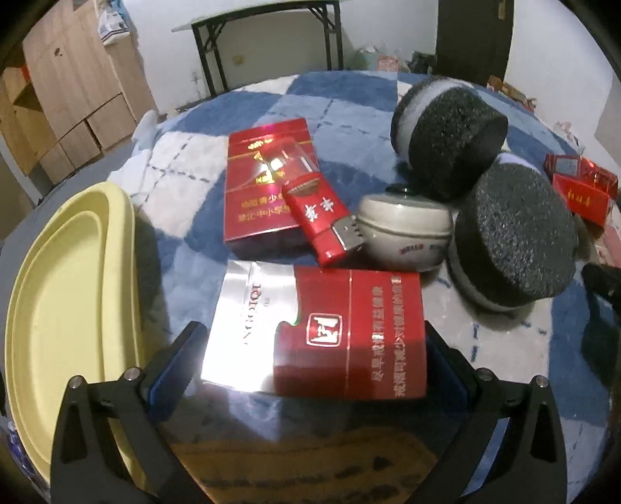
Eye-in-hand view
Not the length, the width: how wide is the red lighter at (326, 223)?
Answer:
About 2.2 cm.
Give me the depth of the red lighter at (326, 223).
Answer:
I'd estimate 10.2 cm.
